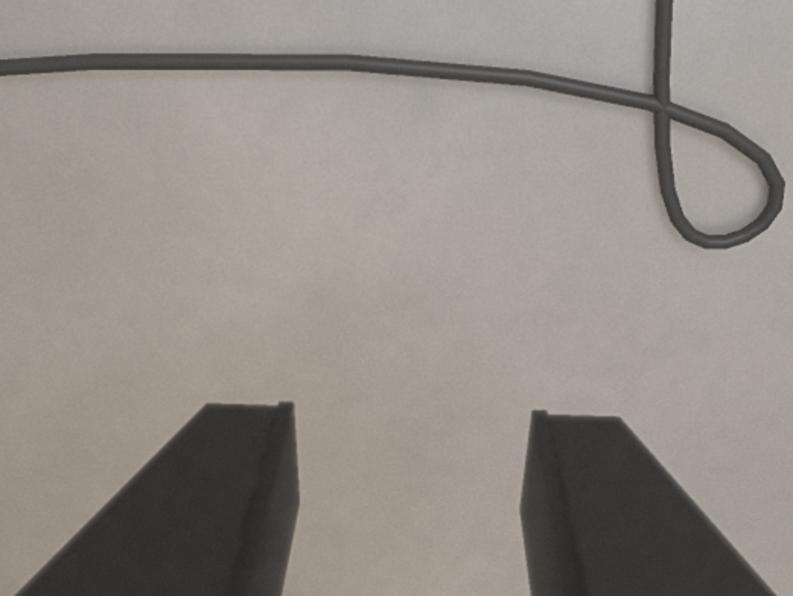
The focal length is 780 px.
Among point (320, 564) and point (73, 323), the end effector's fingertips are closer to point (73, 323).
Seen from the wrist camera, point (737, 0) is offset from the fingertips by 7 cm to the right.
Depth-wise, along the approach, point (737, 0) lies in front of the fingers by 11 cm.
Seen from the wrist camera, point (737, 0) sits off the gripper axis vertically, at 3 cm up.
